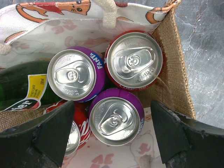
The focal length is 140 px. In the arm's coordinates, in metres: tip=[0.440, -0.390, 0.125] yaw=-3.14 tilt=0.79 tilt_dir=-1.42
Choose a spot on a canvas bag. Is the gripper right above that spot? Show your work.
Canvas bag: pixel (175, 70)
Spot straight below the gripper: (111, 101)
Offset right in the picture ≈ 0.056 m
Offset up in the picture ≈ 0.034 m
Picture right, in the arm's axes = (cos(yaw), sin(yaw)) = (cos(-3.14), sin(-3.14)) = (-1.000, -0.002)
Picture up, in the arm's axes = (-sin(yaw), cos(yaw)) = (0.002, -1.000)
Move = offset right * picture right + offset up * picture up = 0.056 * (-1.000, -0.002) + 0.034 * (0.002, -1.000) = (-0.056, -0.034) m
Goal = tip + move = (0.440, -0.390) + (-0.056, -0.034) = (0.384, -0.424) m
Distance to move = sqrt((-0.056)^2 + (-0.034)^2) = 0.066 m
Lined up (within 0.02 m)? 0.066 >= 0.02, so no
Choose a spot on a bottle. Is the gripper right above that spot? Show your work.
Bottle: pixel (17, 82)
Spot straight below the gripper: (111, 101)
Offset right in the picture ≈ -0.094 m
Offset up in the picture ≈ 0.022 m
Picture right, in the arm's axes = (cos(yaw), sin(yaw)) = (cos(-3.14), sin(-3.14)) = (-1.000, -0.002)
Picture up, in the arm's axes = (-sin(yaw), cos(yaw)) = (0.002, -1.000)
Move = offset right * picture right + offset up * picture up = -0.094 * (-1.000, -0.002) + 0.022 * (0.002, -1.000) = (0.094, -0.022) m
Goal = tip + move = (0.440, -0.390) + (0.094, -0.022) = (0.534, -0.412) m
Distance to move = sqrt(0.094^2 + (-0.022)^2) = 0.097 m
Lined up (within 0.02 m)? 0.097 >= 0.02, so no
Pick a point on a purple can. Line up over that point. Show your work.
Purple can: pixel (115, 120)
Spot straight below the gripper: (111, 101)
Offset right in the picture ≈ 0.005 m
Offset up in the picture ≈ -0.019 m
Picture right, in the arm's axes = (cos(yaw), sin(yaw)) = (cos(-3.14), sin(-3.14)) = (-1.000, -0.002)
Picture up, in the arm's axes = (-sin(yaw), cos(yaw)) = (0.002, -1.000)
Move = offset right * picture right + offset up * picture up = 0.005 * (-1.000, -0.002) + (-0.019) * (0.002, -1.000) = (-0.005, 0.019) m
Goal = tip + move = (0.440, -0.390) + (-0.005, 0.019) = (0.435, -0.371) m
Distance to move = sqrt((-0.005)^2 + 0.019^2) = 0.01965 m
Lined up before the move (within 0.02 m)? 0.01965 < 0.02, so yes
